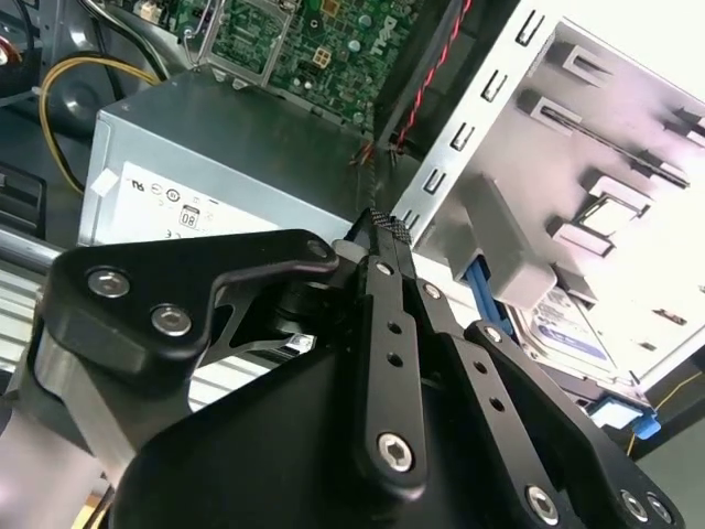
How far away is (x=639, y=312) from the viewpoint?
43.9cm

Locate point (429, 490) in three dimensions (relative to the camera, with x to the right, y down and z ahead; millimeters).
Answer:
(12, 35, 67)

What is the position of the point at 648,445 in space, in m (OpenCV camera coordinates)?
(1.242, 0.764, 1.801)

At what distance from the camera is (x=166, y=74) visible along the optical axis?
0.308 metres

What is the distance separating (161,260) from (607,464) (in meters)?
0.094

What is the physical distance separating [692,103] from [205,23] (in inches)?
14.05

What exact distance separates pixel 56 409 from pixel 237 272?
0.040 m

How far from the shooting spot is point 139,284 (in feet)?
0.247

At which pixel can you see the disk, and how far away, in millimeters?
(567, 332), 317 millimeters

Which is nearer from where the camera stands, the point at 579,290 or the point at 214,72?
the point at 214,72

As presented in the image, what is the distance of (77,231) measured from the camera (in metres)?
0.245

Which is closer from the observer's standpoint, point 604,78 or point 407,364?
point 407,364

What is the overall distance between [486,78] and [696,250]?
0.360 metres

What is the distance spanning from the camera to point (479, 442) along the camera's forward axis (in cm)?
7.5

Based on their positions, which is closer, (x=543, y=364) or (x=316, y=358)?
(x=316, y=358)

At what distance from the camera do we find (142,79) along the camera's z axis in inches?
12.89

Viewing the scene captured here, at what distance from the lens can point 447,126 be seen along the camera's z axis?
176 millimetres

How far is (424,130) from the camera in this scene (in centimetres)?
18.9
